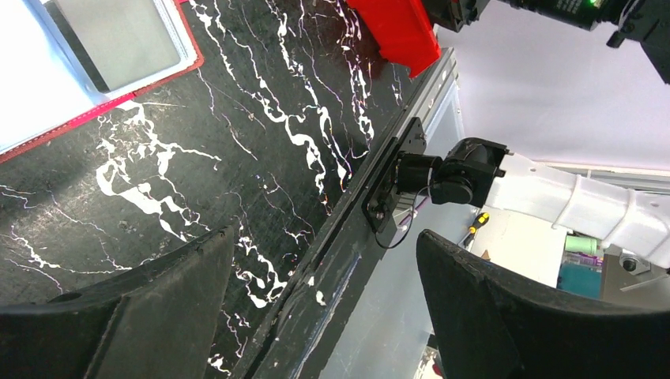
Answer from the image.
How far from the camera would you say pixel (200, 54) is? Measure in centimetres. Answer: 25.4
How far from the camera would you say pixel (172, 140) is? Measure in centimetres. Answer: 24.7
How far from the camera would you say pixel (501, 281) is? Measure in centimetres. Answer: 8.6
